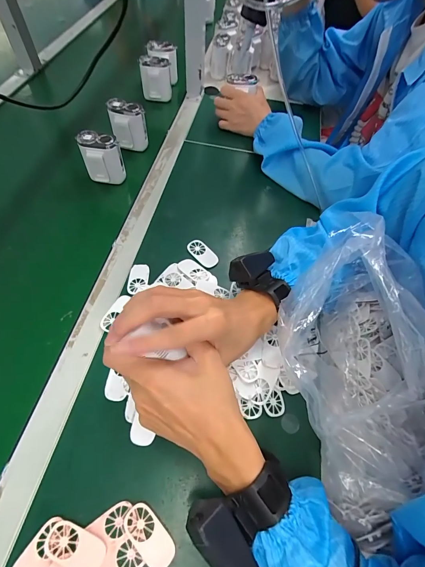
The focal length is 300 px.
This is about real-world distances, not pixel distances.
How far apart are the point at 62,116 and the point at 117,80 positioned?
20.9 centimetres

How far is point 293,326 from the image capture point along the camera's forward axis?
28.2 centimetres

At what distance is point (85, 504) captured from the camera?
0.993 feet

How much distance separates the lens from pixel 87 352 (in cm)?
38.5

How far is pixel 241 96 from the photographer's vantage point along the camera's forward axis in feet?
2.047

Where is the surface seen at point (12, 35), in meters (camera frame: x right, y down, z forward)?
(-0.502, -0.622, 0.725)

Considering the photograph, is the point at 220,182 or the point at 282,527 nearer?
the point at 282,527

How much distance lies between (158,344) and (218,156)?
1.672 feet

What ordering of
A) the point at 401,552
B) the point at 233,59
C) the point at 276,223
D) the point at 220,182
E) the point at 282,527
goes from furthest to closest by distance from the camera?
the point at 233,59
the point at 220,182
the point at 276,223
the point at 401,552
the point at 282,527

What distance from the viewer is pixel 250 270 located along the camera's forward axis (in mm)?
353

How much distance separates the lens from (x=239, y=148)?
25.36 inches

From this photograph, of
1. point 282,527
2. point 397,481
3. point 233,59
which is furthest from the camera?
point 233,59

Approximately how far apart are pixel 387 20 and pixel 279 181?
0.379 m

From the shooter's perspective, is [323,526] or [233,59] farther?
[233,59]

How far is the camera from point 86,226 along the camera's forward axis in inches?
21.41

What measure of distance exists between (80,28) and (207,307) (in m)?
1.210

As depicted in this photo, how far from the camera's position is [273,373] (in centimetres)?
37.0

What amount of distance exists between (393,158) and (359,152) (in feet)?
0.177

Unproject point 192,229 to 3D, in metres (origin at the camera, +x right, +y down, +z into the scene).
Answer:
(-0.035, -0.094, 0.504)

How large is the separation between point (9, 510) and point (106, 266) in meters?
0.300

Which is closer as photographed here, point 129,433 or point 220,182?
point 129,433

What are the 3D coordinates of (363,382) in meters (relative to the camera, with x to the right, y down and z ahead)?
(0.192, 0.125, 0.378)

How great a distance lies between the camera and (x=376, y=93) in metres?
0.643
